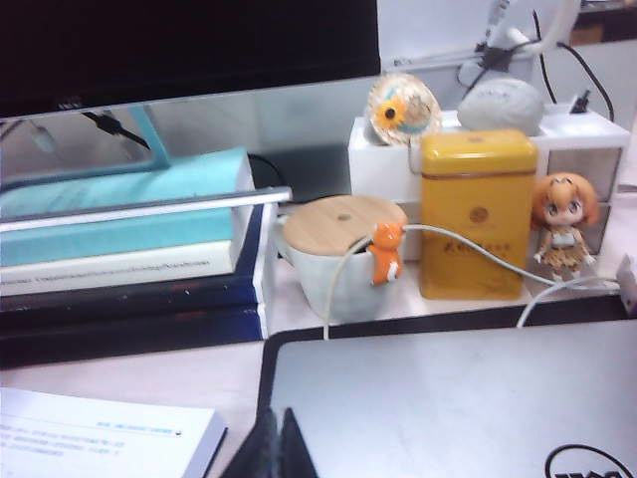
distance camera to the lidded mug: 13.4 inches.
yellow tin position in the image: (477, 213)
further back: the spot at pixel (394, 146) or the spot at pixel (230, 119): The spot at pixel (230, 119).
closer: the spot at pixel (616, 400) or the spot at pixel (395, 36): The spot at pixel (616, 400).
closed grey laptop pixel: (448, 399)
